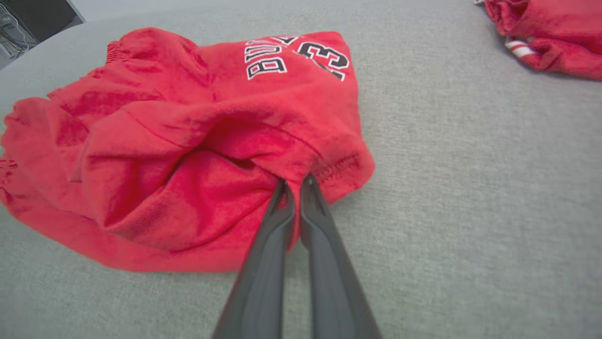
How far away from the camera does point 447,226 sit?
0.125 metres

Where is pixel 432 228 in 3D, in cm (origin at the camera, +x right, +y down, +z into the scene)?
(7.3, 3.4, 12.6)

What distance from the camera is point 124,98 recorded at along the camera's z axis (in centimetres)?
17.5

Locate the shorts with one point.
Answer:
(188, 141)

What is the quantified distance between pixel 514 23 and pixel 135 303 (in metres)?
0.360

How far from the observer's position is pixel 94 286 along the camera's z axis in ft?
0.439

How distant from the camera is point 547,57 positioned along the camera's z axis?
0.171 m

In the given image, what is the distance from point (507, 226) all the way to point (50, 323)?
0.266m

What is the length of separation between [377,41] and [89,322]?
1.028 ft

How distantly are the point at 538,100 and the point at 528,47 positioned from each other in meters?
0.058

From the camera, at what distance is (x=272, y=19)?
30.0 centimetres

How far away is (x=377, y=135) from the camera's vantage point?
16.1 centimetres

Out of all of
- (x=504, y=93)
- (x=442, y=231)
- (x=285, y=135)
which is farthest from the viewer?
(x=504, y=93)

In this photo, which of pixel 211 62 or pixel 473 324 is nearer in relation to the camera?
pixel 473 324

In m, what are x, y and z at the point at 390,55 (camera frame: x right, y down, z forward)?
(0.085, -0.104, 0.215)

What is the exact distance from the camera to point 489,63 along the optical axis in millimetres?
194

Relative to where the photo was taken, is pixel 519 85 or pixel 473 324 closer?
pixel 473 324

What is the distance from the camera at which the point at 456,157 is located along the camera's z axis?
14.6 cm
